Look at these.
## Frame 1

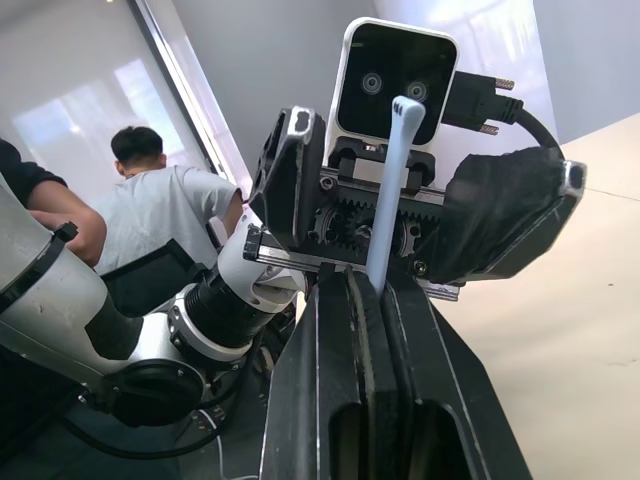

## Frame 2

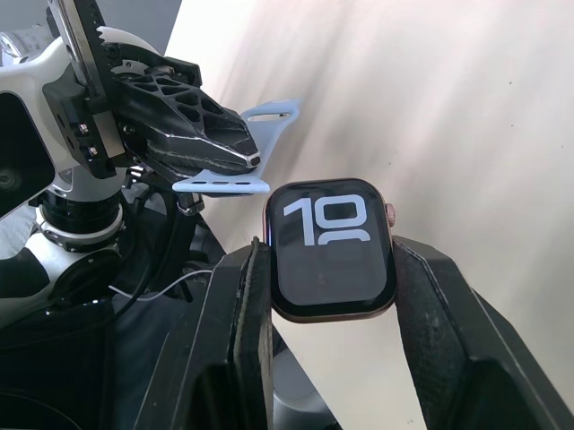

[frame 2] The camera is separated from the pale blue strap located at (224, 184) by 4.3 inches.
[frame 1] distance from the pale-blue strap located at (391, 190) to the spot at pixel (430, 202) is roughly 2.0 inches
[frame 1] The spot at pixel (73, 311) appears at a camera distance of 9.1 inches.
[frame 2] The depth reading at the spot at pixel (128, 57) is 6.3 inches.
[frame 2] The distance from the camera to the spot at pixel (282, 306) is 3.5 inches.
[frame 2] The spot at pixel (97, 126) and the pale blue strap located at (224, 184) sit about 2.4 inches from each other.
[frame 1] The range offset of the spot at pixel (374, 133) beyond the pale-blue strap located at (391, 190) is 2.5 inches.
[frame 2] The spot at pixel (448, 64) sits 6.7 inches from the camera.
